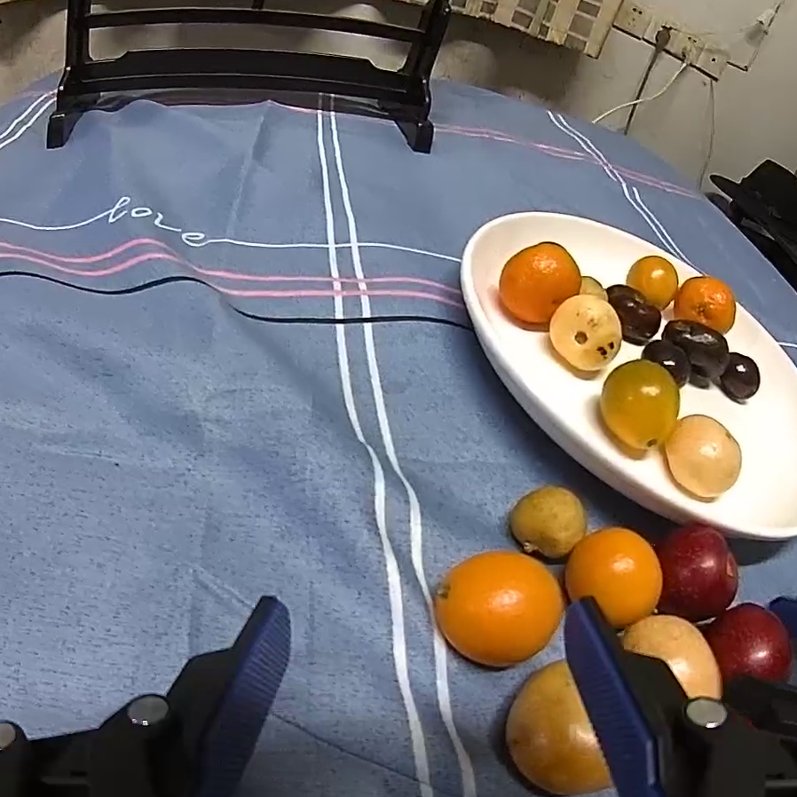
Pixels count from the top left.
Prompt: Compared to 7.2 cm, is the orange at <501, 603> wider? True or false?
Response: false

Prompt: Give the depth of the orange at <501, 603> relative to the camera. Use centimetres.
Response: around 15 cm

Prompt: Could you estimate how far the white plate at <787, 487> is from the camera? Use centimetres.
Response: around 26 cm

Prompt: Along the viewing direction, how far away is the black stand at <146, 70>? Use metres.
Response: around 0.36 m

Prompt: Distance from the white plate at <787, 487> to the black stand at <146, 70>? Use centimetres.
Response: around 61 cm

